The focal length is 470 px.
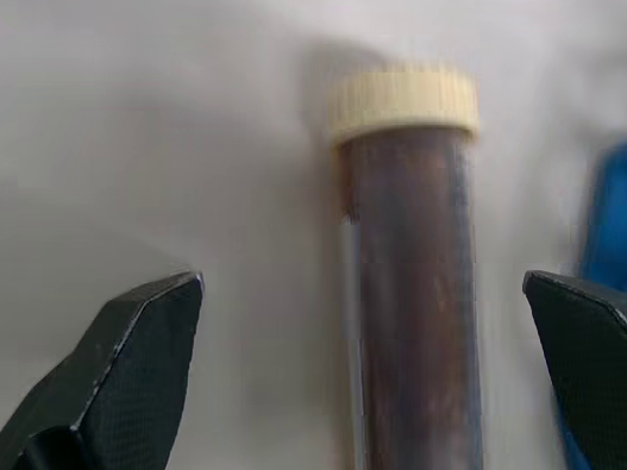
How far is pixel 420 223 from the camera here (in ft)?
0.326

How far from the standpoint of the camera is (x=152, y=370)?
74 mm

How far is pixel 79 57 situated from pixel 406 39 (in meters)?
0.079

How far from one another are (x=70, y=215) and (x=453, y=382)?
0.086 metres

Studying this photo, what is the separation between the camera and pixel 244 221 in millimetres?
106

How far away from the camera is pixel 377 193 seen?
0.099 m

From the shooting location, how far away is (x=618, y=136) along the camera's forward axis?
0.143 m

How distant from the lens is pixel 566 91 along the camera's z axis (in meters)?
0.140

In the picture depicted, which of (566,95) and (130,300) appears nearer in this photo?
(130,300)

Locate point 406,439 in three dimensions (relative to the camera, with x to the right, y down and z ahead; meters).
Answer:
(0.019, 0.042, 0.094)

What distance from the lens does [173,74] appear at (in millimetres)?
106

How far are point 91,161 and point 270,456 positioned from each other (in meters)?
0.074

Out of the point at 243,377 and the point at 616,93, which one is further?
the point at 616,93

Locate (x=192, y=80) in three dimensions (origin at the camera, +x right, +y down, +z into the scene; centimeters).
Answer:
(-2.7, -3.5, 10.7)

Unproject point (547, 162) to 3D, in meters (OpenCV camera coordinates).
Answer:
(0.068, -0.021, 0.134)

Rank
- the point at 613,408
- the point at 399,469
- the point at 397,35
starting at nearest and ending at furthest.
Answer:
the point at 613,408 < the point at 399,469 < the point at 397,35

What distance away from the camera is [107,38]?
10.2cm

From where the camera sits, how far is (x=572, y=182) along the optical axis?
0.136 metres

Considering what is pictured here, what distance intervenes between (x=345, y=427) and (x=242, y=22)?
9.8 cm

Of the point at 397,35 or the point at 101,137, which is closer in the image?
the point at 101,137

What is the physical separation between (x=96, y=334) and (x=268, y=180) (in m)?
0.053

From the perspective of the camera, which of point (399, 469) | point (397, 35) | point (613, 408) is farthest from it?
point (397, 35)

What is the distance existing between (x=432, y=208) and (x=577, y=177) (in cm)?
6.5
